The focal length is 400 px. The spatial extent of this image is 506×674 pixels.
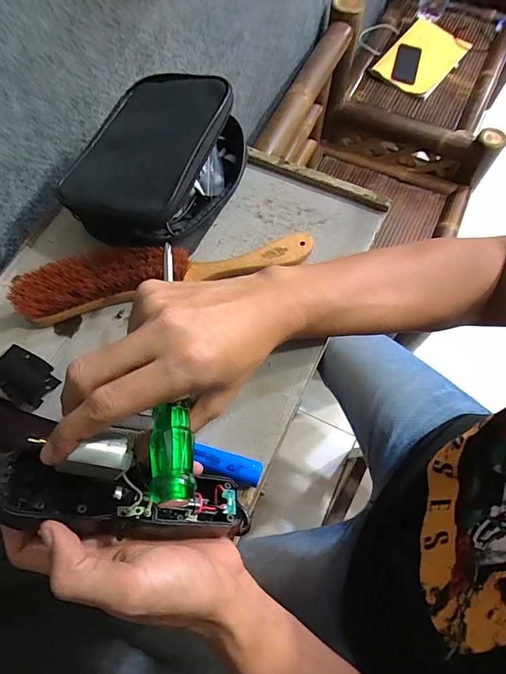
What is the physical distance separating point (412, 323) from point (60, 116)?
0.402m

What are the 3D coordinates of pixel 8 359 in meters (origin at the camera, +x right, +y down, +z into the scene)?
(-0.207, 0.019, 0.333)

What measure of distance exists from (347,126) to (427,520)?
1066 millimetres

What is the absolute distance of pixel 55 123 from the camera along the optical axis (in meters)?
0.408

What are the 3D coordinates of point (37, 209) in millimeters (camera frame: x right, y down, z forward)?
(-232, -137, 428)

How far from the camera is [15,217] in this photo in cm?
40.7

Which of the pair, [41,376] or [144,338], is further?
[41,376]

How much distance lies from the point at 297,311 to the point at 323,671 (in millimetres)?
253

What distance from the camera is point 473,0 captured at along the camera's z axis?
1292mm

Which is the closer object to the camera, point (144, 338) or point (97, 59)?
point (144, 338)

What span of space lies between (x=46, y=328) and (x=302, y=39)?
2.960 feet

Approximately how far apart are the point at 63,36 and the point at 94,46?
0.041 metres

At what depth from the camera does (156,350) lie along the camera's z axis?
8.42 inches

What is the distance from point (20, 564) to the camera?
9.38 inches

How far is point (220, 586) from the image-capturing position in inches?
9.15

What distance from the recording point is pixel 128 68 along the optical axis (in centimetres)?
47.1

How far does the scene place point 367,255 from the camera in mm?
342

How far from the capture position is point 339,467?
3.794ft

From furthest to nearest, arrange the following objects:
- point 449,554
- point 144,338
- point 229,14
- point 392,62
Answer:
point 392,62
point 229,14
point 449,554
point 144,338

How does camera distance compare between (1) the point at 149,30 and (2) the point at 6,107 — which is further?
(1) the point at 149,30

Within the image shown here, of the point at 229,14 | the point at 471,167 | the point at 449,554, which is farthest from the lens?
the point at 471,167

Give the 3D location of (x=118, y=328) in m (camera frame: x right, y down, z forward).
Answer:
(-0.122, -0.007, 0.358)

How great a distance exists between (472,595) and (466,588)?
1.5 cm
